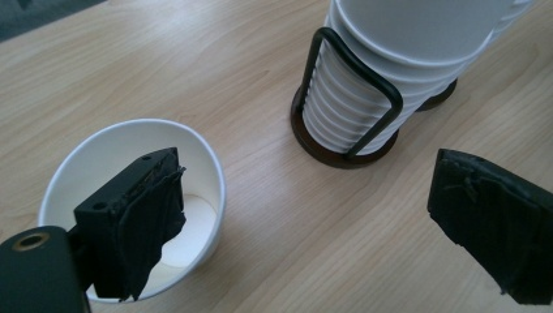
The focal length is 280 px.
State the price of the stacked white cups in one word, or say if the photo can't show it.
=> Unknown
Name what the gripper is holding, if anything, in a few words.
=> Nothing, its jaws are open
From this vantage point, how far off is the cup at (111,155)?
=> 170 mm.
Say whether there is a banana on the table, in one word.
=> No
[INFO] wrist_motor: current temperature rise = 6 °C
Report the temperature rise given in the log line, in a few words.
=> 6 °C
